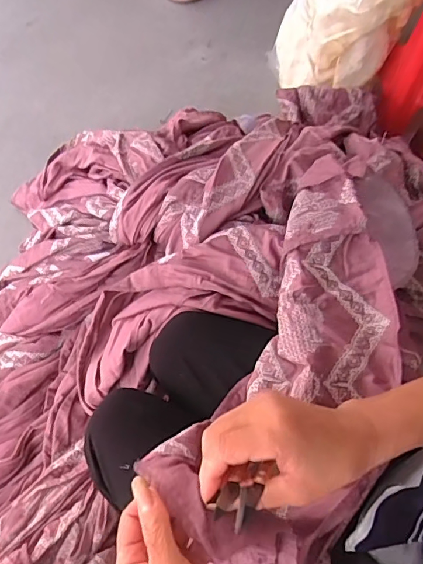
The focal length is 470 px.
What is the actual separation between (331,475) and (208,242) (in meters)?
0.361

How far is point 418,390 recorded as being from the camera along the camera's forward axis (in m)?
0.350

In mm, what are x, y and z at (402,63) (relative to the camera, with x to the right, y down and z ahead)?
(376, -431, 1009)

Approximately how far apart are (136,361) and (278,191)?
0.291 m

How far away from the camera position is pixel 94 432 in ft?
1.600

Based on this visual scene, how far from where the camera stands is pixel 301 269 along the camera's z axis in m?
0.535

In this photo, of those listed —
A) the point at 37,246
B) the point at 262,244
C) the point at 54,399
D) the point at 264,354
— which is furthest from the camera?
the point at 37,246

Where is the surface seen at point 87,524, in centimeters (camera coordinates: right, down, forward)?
(-15.2, 29.7, 53.6)

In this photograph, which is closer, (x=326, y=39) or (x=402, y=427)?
(x=402, y=427)

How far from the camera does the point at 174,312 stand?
0.570 m

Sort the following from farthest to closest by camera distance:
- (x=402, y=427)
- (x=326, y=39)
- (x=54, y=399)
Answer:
(x=326, y=39)
(x=54, y=399)
(x=402, y=427)

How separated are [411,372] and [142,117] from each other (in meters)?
0.901

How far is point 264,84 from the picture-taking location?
3.885ft

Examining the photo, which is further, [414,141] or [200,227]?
[414,141]

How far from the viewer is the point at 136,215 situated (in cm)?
66.0

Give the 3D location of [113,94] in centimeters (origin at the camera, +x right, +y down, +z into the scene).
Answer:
(-24.0, -44.3, 115.2)

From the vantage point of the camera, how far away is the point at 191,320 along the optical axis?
1.831 ft

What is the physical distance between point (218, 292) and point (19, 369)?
328 mm

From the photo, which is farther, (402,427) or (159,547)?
(402,427)

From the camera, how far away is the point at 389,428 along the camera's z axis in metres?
0.320

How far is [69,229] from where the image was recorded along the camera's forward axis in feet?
2.381

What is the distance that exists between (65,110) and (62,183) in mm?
384

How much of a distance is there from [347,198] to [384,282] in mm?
122
